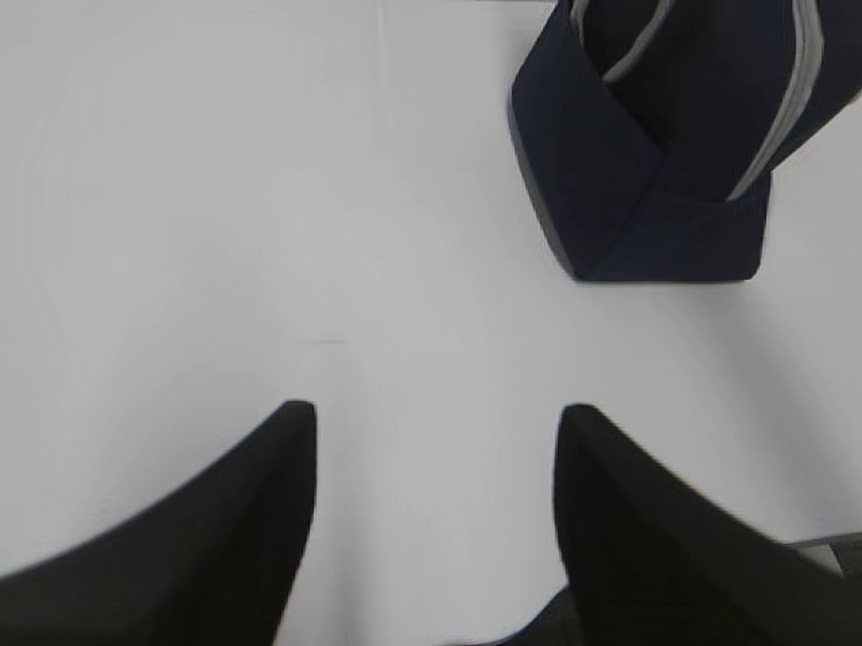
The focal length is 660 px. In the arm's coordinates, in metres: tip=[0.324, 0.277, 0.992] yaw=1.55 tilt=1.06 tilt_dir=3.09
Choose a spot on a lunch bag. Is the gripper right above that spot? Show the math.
Lunch bag: at (648, 148)
Spot straight below the gripper: below the image
Error right in the image ≈ 0.131 m
Error up in the image ≈ 0.268 m
Image right, in the arm's axes = (cos(yaw), sin(yaw)) = (cos(1.55), sin(1.55)) = (0.021, 1.000)
Image up, in the arm's axes = (-sin(yaw), cos(yaw)) = (-1.000, 0.021)
Move = error right × image right + error up × image up = 0.131 × (0.021, 1.000) + 0.268 × (-1.000, 0.021) = (-0.265, 0.137) m
New position = tip + move = (0.324, 0.277) + (-0.265, 0.137) = (0.059, 0.414) m
Length of the move = √((-0.265)² + 0.137²) = 0.298 m
Lined up (within 0.02 m)? 0.298 ≥ 0.02, so no
